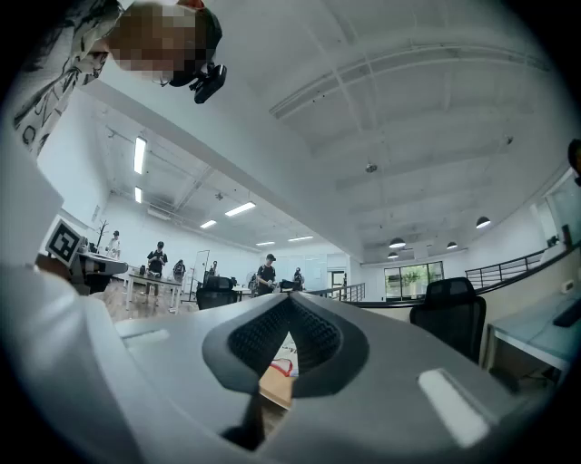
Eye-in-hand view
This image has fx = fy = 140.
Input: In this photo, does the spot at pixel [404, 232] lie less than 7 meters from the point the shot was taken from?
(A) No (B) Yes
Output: B
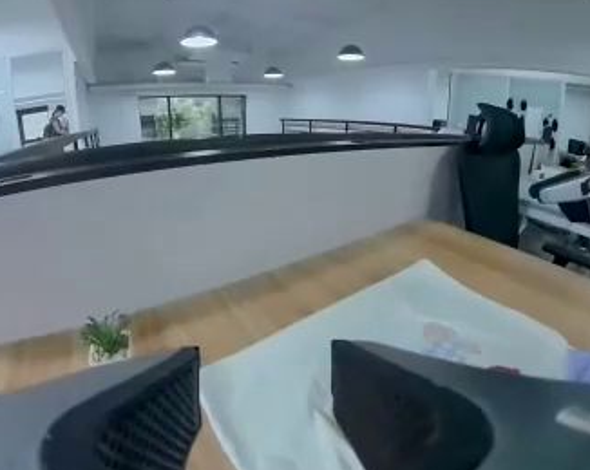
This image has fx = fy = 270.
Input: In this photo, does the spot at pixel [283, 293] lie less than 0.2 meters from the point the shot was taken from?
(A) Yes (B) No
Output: B
